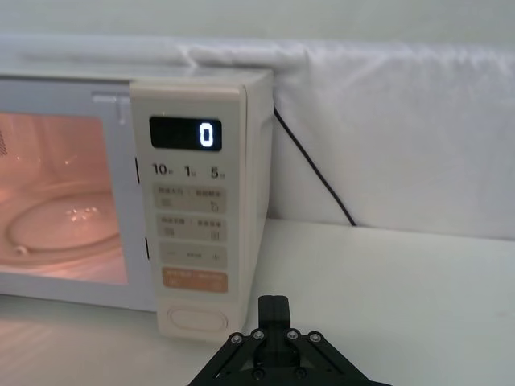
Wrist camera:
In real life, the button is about 0.058 meters long.
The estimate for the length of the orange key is 0.058 meters.
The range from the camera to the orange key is 0.279 meters.
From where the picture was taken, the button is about 0.297 meters away.
